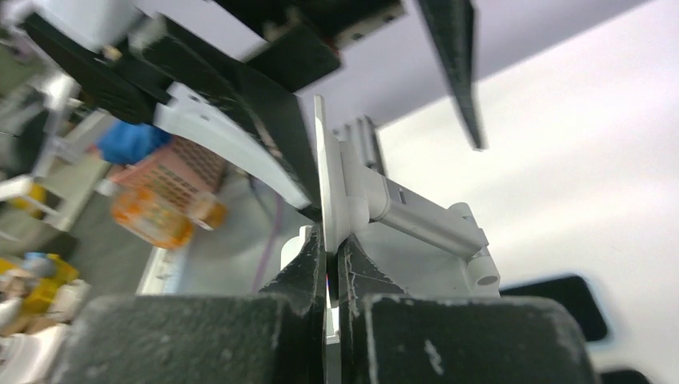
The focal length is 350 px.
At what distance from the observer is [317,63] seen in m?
0.204

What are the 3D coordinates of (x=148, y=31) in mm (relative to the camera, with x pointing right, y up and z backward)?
(-83, 71, -150)

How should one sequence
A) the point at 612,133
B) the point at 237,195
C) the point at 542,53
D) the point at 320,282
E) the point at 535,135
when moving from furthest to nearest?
the point at 237,195
the point at 542,53
the point at 535,135
the point at 612,133
the point at 320,282

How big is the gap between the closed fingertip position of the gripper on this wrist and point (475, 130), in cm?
8.2

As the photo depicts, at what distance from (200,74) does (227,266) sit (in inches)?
22.00

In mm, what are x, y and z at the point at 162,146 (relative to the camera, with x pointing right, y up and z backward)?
(-380, 100, -745)

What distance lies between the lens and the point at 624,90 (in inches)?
18.56

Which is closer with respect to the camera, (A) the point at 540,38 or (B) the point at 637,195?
(B) the point at 637,195

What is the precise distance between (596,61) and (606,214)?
283mm

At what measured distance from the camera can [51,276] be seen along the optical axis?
257.4cm

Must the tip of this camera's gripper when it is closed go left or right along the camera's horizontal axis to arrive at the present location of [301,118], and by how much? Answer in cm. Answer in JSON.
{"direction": "left", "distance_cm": 2.2}

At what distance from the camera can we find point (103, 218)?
10.659 feet

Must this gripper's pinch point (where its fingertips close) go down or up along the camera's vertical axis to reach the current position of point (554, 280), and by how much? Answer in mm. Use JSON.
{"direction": "down", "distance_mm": 76}

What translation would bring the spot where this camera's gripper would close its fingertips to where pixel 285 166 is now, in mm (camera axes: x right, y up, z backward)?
(-27, 32, -39)

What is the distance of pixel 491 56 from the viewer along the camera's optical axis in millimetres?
666

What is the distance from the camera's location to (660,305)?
0.317 meters

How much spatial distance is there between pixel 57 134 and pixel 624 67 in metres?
0.775

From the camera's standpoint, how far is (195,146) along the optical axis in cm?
81.7

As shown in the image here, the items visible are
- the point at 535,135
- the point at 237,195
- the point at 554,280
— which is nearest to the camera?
the point at 554,280

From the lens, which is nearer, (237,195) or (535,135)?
(535,135)

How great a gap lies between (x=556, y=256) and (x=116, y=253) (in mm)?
3033

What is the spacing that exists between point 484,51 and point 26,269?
10.877ft

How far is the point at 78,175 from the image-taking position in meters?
4.068

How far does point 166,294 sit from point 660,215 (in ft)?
2.615

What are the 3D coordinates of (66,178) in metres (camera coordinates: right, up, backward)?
(-3.250, 0.182, -4.102)

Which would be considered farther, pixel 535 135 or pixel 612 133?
pixel 535 135

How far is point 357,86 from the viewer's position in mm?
702
